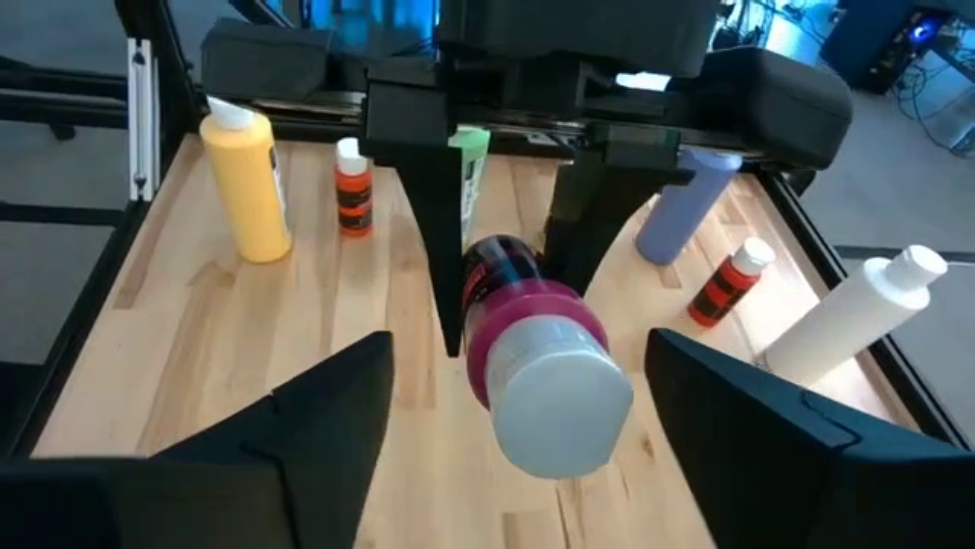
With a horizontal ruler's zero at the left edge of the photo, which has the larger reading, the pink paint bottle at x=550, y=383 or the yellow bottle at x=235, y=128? The pink paint bottle.
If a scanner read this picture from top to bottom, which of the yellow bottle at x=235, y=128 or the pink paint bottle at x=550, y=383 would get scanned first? The yellow bottle.
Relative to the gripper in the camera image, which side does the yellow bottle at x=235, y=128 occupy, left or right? Left.
